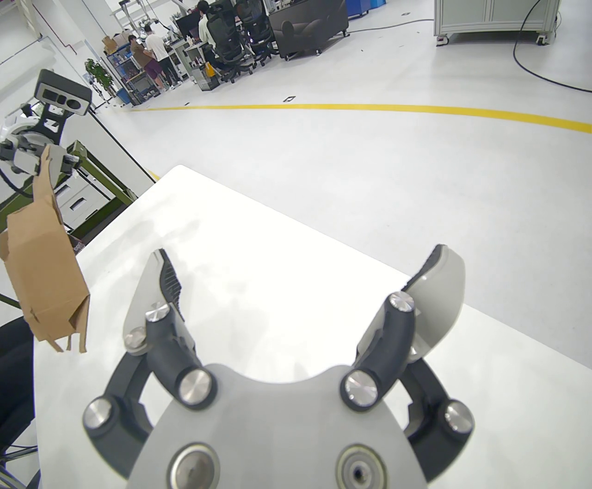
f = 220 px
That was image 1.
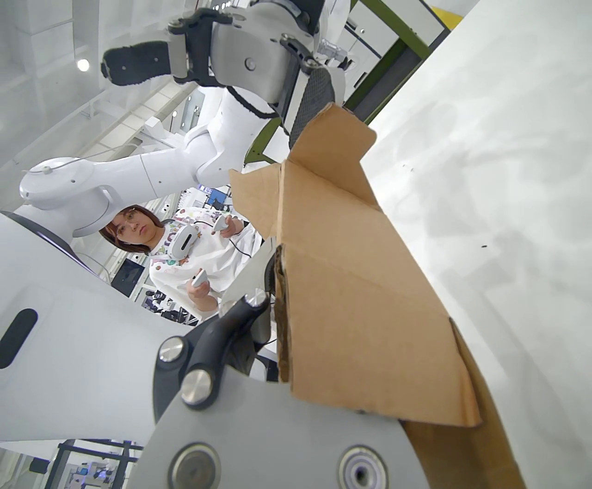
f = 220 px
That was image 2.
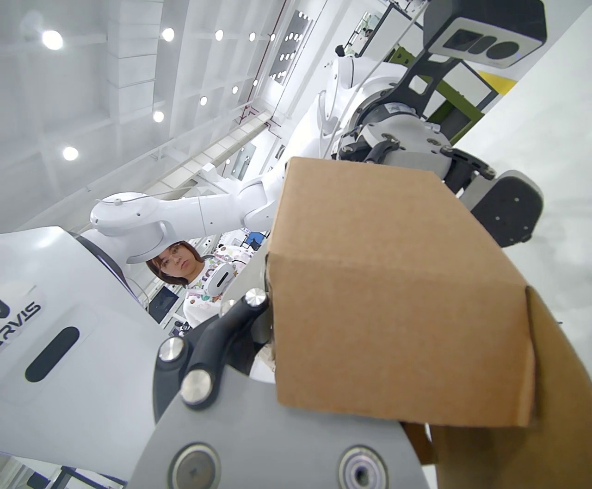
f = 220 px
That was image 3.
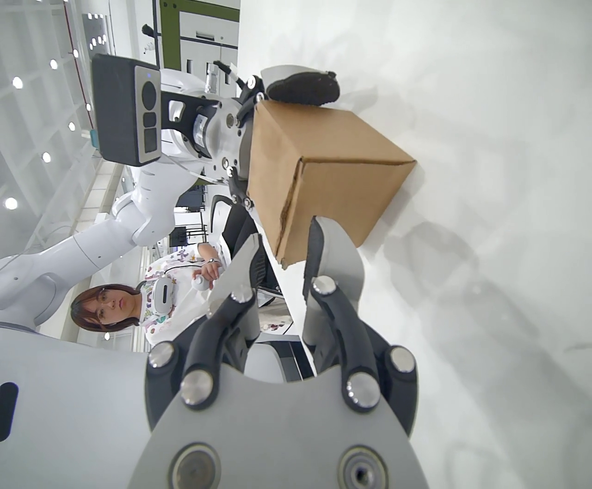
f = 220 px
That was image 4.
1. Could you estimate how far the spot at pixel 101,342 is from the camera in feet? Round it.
11 ft
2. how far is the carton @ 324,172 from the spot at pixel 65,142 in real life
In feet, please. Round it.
22 ft
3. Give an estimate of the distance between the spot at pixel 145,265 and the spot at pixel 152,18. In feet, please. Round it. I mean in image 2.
16 ft
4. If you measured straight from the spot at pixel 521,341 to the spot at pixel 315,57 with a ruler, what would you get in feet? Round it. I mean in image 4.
1 ft
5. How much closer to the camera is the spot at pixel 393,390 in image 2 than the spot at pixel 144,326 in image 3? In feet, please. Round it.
1 ft
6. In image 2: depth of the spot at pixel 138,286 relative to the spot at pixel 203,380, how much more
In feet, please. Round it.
13 ft
